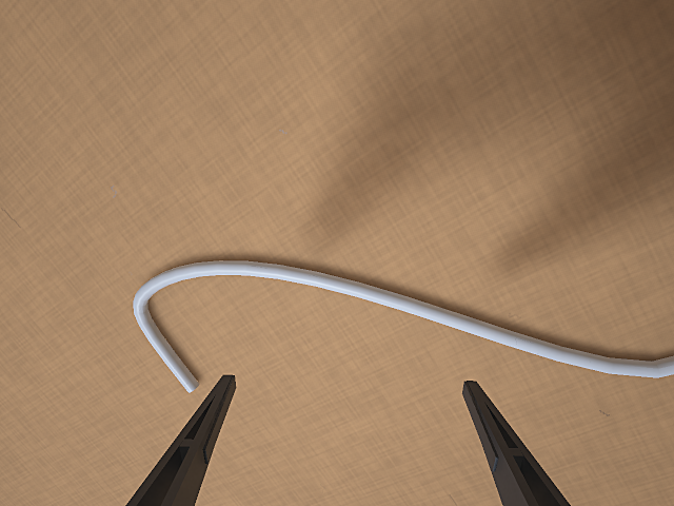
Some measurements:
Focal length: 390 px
In this picture, how far from the camera is the spot at (657,261)? Answer in a sentence.
I'd estimate 15.1 centimetres.
Estimate the distance between the camera and the spot at (458,121). Tell me briefly.
About 14.7 centimetres.
Is the camera more than 7 centimetres away from the spot at (418,157)?
Yes.
Distance from camera to the spot at (647,465): does it exceed 30 centimetres?
No.
Find the distance between the spot at (142,404) and the camera. Answer in a sentence.
That's 21.6 centimetres.
